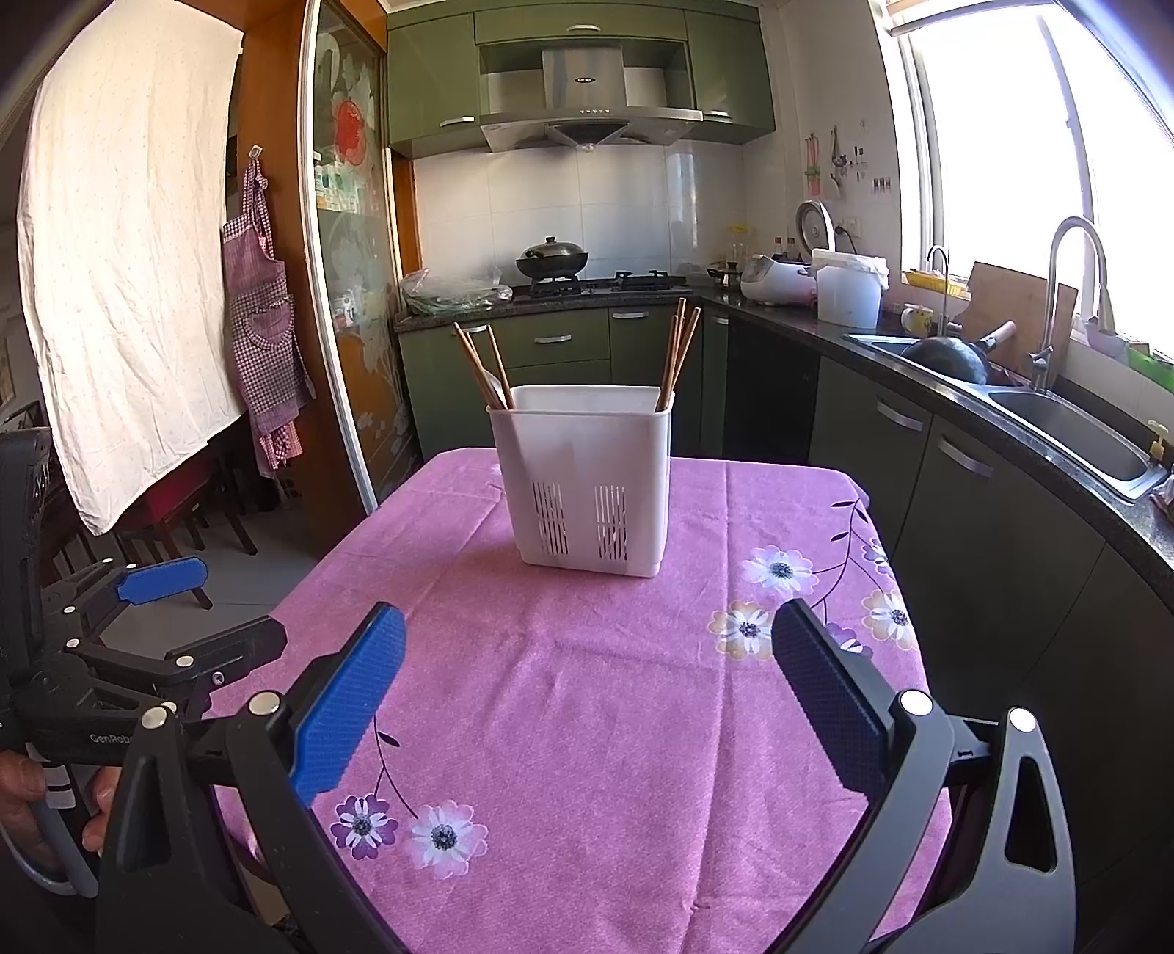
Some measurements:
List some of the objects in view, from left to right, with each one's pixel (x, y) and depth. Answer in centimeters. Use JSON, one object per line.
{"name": "checkered apron", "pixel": [274, 383], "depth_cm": 111.5}
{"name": "black frying pan", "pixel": [536, 267], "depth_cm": 176.7}
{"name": "black wok with lid", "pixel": [552, 259], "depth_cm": 173.1}
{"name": "pink tablecloth", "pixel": [563, 762], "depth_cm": 24.6}
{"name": "white plastic bucket", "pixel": [585, 468], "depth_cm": 34.9}
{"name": "white plastic bucket", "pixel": [850, 287], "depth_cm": 102.7}
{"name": "stainless steel sink", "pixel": [894, 346], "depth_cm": 90.2}

